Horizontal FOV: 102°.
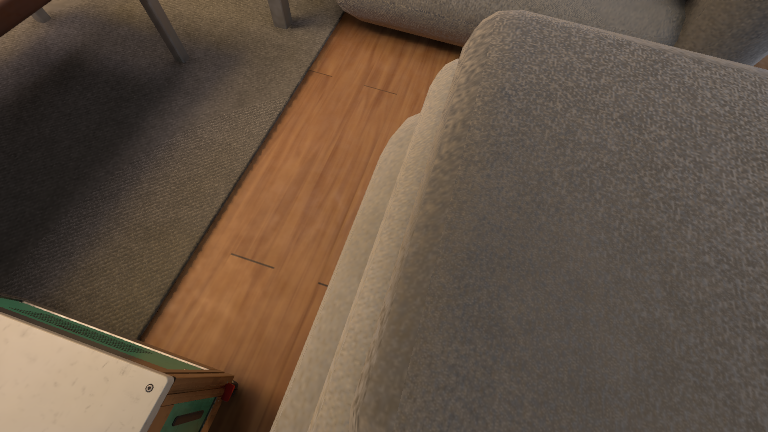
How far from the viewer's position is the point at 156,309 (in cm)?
78.6

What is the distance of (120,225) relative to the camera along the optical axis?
34.41 inches

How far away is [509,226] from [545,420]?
0.14 m

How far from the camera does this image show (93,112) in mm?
1040

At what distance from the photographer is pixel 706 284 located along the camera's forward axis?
0.869 feet

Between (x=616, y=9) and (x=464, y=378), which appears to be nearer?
(x=464, y=378)

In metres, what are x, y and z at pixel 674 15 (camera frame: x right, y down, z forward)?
(0.919, -0.634, 0.994)

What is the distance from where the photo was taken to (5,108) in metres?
1.03

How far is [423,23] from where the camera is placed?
1191 millimetres

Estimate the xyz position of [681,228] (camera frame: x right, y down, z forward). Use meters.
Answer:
(0.272, 0.011, 0.288)

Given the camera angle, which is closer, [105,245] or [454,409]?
[454,409]

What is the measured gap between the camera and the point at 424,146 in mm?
495

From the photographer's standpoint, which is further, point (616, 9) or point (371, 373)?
point (616, 9)

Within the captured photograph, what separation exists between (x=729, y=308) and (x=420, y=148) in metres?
0.38

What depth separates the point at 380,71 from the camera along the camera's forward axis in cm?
123.5

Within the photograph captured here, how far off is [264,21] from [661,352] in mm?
1562

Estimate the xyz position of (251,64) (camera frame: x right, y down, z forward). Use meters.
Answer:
(-0.499, -0.570, 1.183)

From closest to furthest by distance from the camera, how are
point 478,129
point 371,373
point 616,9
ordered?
point 371,373, point 478,129, point 616,9

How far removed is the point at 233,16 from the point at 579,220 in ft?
5.04

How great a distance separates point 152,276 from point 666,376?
100.1cm

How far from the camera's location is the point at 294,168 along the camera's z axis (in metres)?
1.01

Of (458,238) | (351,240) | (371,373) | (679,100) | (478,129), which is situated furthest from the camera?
(351,240)

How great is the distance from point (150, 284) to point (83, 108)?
0.71m
